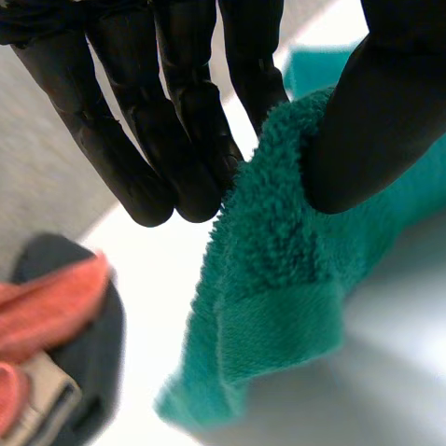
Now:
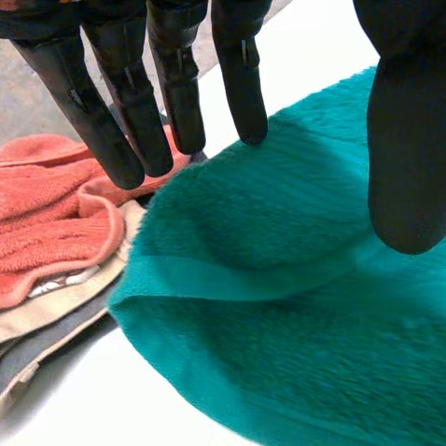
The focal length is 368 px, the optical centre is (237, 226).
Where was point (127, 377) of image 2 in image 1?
out of view
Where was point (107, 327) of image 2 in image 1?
out of view
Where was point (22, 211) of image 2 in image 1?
out of view
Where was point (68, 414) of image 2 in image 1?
out of view
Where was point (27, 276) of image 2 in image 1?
out of view
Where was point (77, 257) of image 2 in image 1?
out of view
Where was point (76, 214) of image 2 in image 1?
out of view
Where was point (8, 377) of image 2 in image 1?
out of view
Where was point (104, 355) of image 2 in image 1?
out of view
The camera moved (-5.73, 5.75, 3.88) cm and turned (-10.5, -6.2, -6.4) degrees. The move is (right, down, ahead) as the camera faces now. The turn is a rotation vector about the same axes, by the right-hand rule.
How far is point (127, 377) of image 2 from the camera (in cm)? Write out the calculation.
Match in image 1: out of view, so can't triangulate
Estimated depth ≈ 23.1 cm
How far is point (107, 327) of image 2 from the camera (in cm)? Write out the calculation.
Match in image 1: out of view, so can't triangulate
Estimated depth ≈ 26.7 cm
